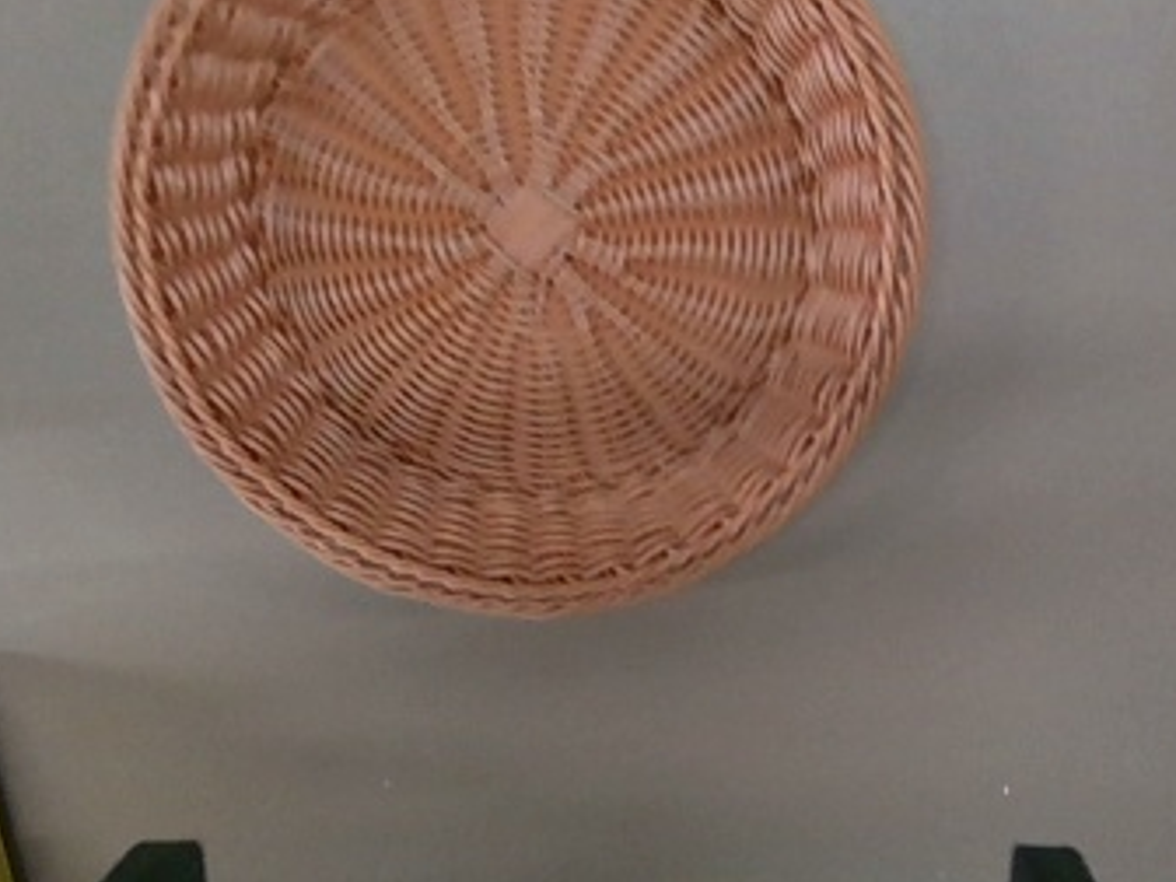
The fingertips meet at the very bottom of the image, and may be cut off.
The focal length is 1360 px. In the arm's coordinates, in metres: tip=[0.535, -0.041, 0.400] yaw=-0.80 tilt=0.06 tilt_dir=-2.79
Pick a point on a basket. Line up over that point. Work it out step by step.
Basket: pixel (523, 204)
Where the gripper would land: (705, 352)
Offset right in the image ≈ -0.071 m
Offset up in the image ≈ 0.059 m
Image right, in the arm's axes = (cos(yaw), sin(yaw)) = (cos(-0.80), sin(-0.80)) = (0.697, -0.717)
Image up, in the arm's axes = (-sin(yaw), cos(yaw)) = (0.717, 0.697)
Move = offset right * image right + offset up * image up = -0.071 * (0.697, -0.717) + 0.059 * (0.717, 0.697) = (-0.007, 0.092) m
Target = tip + move = (0.535, -0.041) + (-0.007, 0.092) = (0.528, 0.051) m
Length of the move = sqrt((-0.007)^2 + 0.092^2) = 0.092 m
Lined up already (within 0.02 m)? 0.092 >= 0.02, so no
